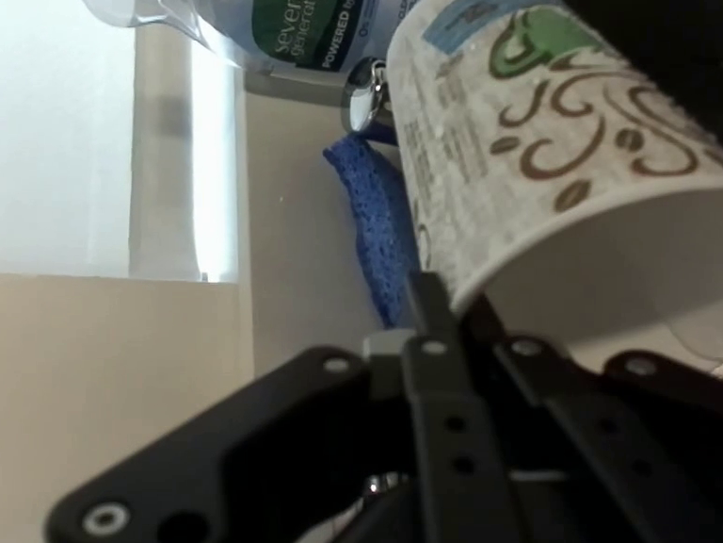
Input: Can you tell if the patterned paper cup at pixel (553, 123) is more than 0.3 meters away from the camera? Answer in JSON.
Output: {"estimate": false}
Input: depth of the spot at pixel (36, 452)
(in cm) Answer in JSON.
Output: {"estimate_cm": 31.4}
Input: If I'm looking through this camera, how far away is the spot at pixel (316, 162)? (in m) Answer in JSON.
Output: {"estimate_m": 0.396}
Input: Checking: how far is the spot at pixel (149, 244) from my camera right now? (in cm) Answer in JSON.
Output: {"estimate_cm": 42.8}
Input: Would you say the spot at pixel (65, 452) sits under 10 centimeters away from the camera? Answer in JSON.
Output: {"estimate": false}
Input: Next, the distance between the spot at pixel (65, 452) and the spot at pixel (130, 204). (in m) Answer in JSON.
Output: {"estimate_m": 0.172}
